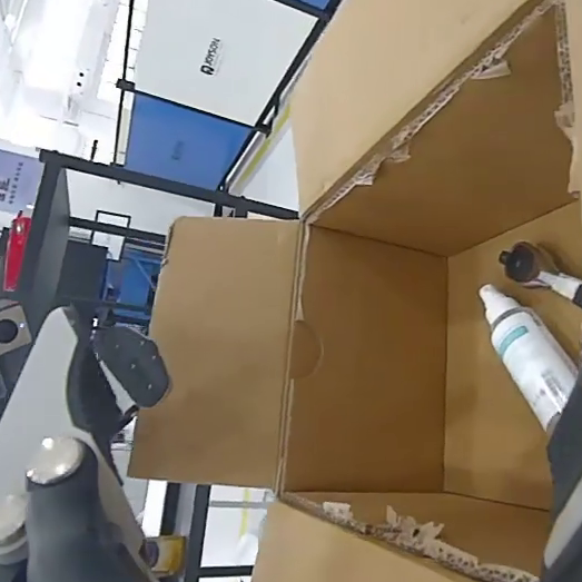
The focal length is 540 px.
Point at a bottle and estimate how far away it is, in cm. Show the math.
Pixel: (532, 347)
Edges: (504, 366), (552, 335)
Apparent span = √((552 - 504)² + (366 - 335)²) = 57 px
Real span ≈ 3.9 cm
Distance from the camera = focal length · real span / apparent span = 540 · 3.9 / 57 = 36.9 cm
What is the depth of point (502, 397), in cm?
43.5
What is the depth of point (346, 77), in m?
0.400
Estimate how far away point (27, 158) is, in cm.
292.2
